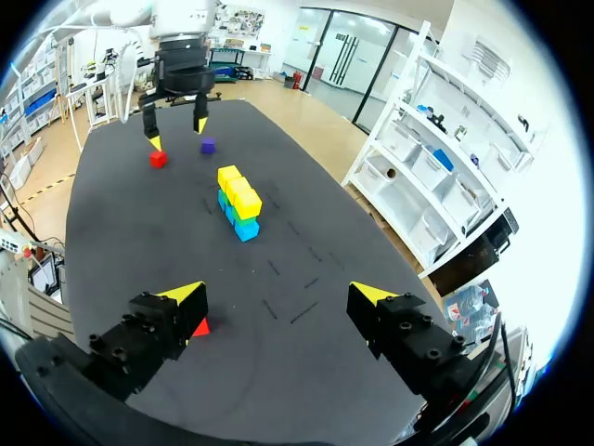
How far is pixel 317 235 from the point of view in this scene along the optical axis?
391mm

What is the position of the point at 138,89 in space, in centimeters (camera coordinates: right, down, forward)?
(-259.8, -226.9, 222.5)

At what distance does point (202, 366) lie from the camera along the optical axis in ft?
0.628

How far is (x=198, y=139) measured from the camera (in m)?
0.487

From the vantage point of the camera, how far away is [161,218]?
1.029 feet

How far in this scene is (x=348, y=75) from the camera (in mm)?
2839

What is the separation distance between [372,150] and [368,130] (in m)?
2.032

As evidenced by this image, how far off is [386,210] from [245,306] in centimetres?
157.3

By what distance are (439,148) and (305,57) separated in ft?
11.724

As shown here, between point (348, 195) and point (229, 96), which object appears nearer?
point (348, 195)

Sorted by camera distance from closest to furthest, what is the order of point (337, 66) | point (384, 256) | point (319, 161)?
point (384, 256), point (319, 161), point (337, 66)

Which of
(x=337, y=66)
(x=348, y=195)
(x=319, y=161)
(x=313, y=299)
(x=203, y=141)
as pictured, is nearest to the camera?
(x=313, y=299)

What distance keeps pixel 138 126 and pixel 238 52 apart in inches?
170.65

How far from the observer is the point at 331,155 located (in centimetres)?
215.4

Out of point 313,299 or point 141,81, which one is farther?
point 141,81

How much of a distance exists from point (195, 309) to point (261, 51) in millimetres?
4877

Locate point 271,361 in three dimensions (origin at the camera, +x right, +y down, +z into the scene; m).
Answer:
(-0.017, 0.208, 0.223)

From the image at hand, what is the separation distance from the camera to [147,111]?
218mm

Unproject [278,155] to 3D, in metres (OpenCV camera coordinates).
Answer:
(-0.013, -0.169, 0.530)

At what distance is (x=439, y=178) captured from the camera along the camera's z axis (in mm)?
1041

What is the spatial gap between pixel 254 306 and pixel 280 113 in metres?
2.815

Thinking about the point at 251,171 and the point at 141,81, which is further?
the point at 141,81

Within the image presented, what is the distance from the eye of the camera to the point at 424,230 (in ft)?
4.127
